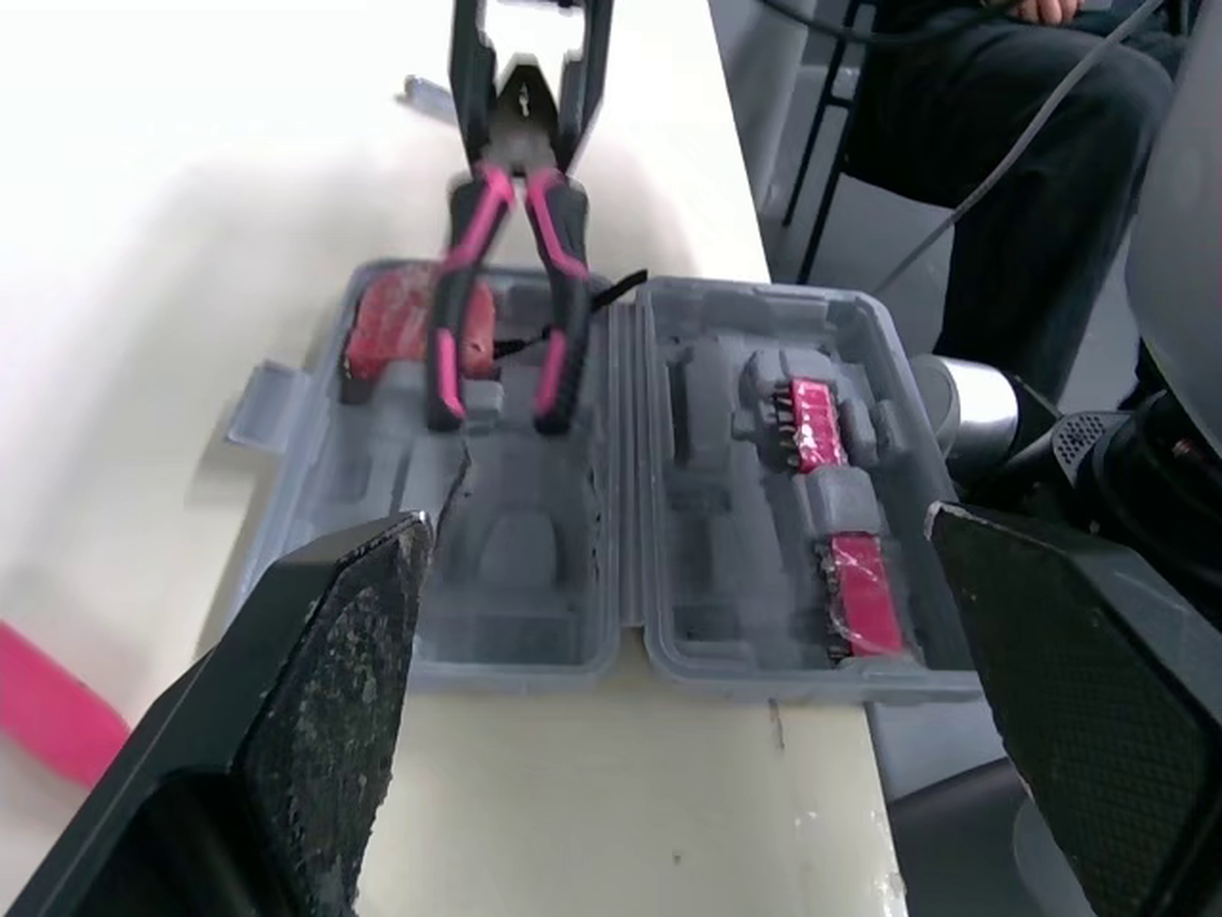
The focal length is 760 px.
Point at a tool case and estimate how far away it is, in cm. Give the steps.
Position in the image: (652, 520)
Endpoints: (280, 471), (954, 491)
Size in pixels = sqrt((954 - 280)**2 + (491 - 471)**2) = 674 px
True size ~ 24.5 cm
Distance from the camera = focal length * true size / size in pixels = 760 * 24.5 / 674 = 27.6 cm
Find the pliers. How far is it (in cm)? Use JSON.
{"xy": [520, 134], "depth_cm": 27.6}
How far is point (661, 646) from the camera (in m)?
0.224
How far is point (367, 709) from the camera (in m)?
0.079
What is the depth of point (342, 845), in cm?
7.1
